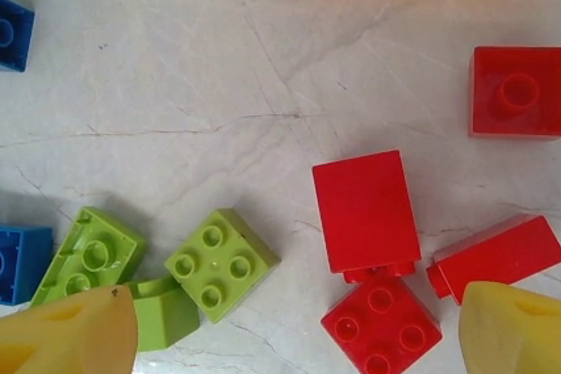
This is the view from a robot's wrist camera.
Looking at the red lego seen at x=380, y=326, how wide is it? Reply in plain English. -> 0.032 meters or so.
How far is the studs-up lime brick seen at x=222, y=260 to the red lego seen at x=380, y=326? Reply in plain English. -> Roughly 0.064 meters.
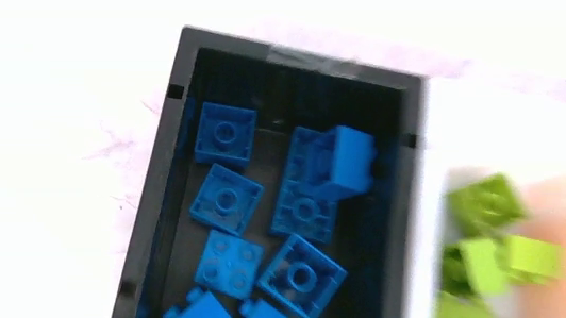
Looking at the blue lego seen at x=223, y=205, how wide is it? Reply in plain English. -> 0.033 meters or so.
